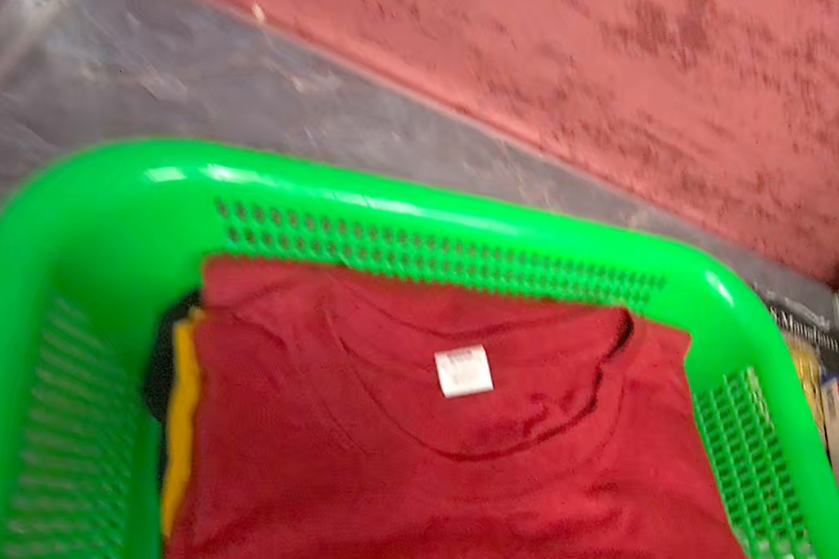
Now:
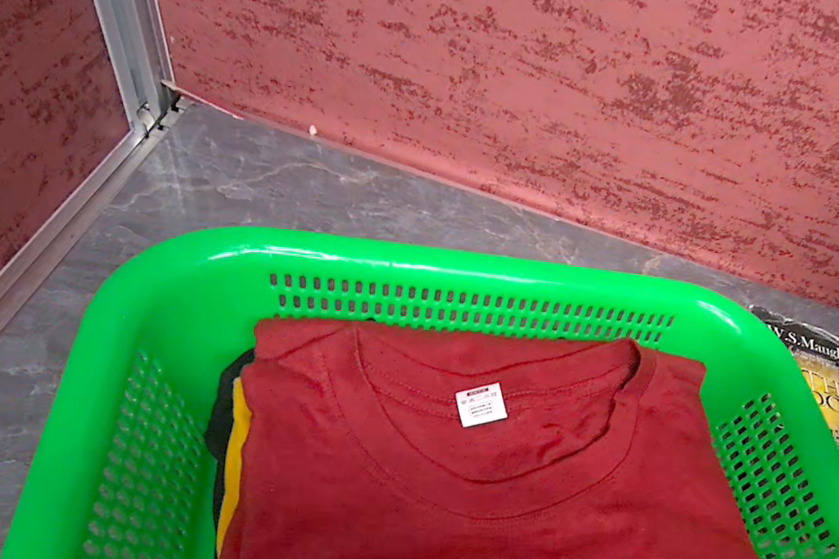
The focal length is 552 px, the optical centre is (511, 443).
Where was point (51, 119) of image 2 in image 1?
out of view
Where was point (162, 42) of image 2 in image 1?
out of view
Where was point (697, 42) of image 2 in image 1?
out of view
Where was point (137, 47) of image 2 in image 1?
out of view
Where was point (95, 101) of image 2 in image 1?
out of view
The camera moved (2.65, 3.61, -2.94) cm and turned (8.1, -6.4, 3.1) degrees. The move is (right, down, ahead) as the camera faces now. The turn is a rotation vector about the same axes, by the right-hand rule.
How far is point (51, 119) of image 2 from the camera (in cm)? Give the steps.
In image 1: out of view, so can't triangulate
Depth ≈ 41.8 cm
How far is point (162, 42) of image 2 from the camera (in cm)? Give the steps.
In image 1: out of view, so can't triangulate
Depth ≈ 47.7 cm
